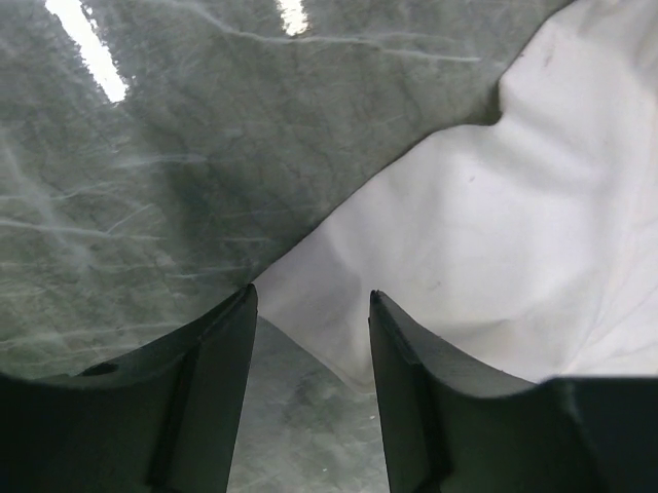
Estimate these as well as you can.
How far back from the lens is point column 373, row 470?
roughly 23.7 cm
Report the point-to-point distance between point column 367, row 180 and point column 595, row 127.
roughly 10.0 cm
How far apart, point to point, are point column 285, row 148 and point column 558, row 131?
roughly 11.0 cm
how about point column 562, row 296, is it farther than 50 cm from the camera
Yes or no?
no
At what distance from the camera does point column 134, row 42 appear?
roughly 11.1 cm
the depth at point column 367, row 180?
roughly 14.9 cm
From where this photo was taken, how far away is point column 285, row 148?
roughly 13.5 cm
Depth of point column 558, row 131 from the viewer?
roughly 16.0 cm
